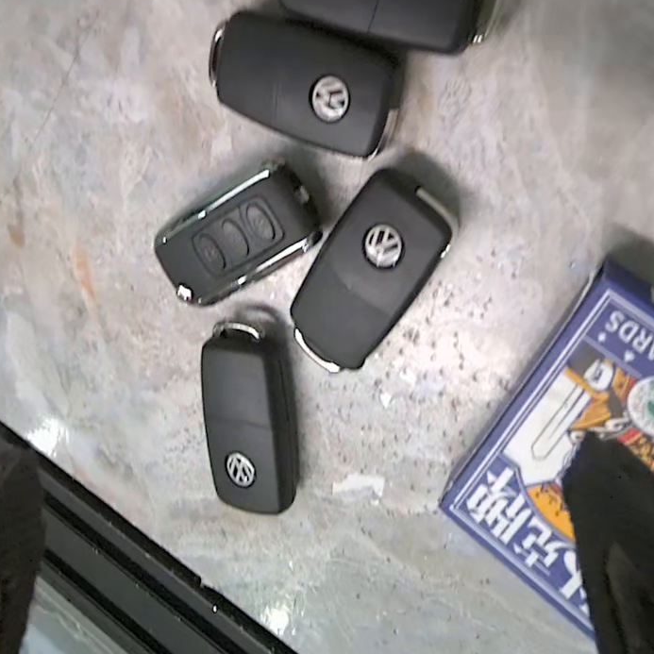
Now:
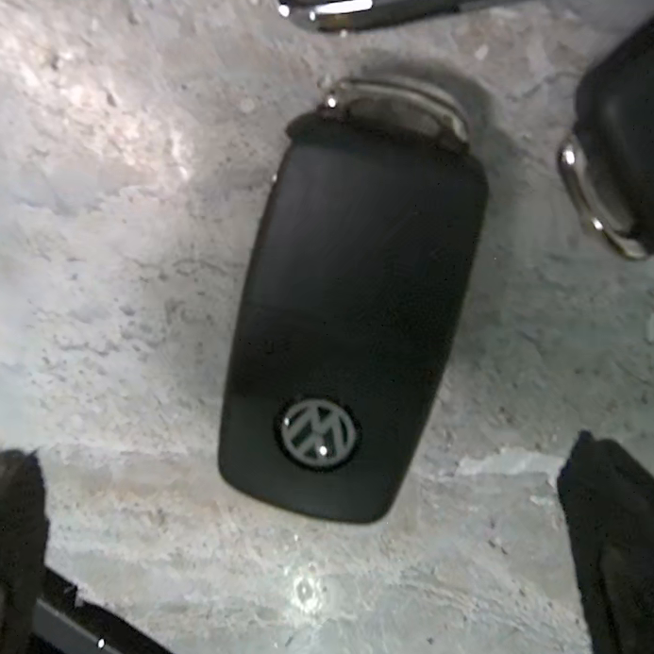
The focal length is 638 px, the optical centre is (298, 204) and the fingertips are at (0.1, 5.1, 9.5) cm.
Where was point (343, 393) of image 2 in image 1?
[243, 449]
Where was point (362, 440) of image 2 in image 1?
[256, 469]
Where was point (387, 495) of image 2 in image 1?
[283, 497]
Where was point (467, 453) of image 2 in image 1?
[334, 480]
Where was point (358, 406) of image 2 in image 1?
[250, 454]
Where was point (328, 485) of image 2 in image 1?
[253, 494]
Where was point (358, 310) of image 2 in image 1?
[239, 412]
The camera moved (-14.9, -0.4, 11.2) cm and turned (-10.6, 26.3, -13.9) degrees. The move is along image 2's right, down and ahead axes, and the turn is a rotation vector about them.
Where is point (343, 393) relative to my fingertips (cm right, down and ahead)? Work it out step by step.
Match in image 1: (243, 449)
Lens distortion: small
Without the rotation = (243, 449) rotated by (10.6, -26.3, 13.9) degrees = (-129, 290)
Parallax in x = -129 - 343 = -472 px
Pixels from centre = -129 - 298 = -427 px
Depth = (focal length * move right - pixels from centre * move ahead) / parallax = (638 * (-14.9) - (-427) * 11.2) / (-472) = (-9506.2 - (-4782.4)) / (-472) = -4723.8 / (-472) = 10.0 cm
Right of the camera: about 0.7 cm
Down from the camera: about 2.8 cm
Offset = (right, down, depth) - fingertips = (0.7, 2.8, 10.0) - (0.1, 5.1, 9.5) = (0.6, -2.3, 0.5) cm
Is that point where the fingertips would close? no
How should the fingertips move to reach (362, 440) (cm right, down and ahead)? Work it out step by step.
Match in image 1: (256, 469)
Lens distortion: small
Without the rotation = (256, 469) rotated by (10.6, -26.3, 13.9) degrees = (-116, 313)
Parallax in x = -116 - 362 = -478 px
Pixels from centre = -116 - 298 = -414 px
Depth = (focal length * move right - pixels from centre * move ahead) / parallax = (638 * (-14.9) - (-414) * 11.2) / (-478) = (-9506.2 - (-4636.8)) / (-478) = -4869.4 / (-478) = 10.2 cm
Right of the camera: about 1.0 cm
Down from the camera: about 3.5 cm
Offset = (right, down, depth) - fingertips = (1.0, 3.5, 10.2) - (0.1, 5.1, 9.5) = (0.9, -1.6, 0.7) cm
Is that point where the fingertips would close? maybe
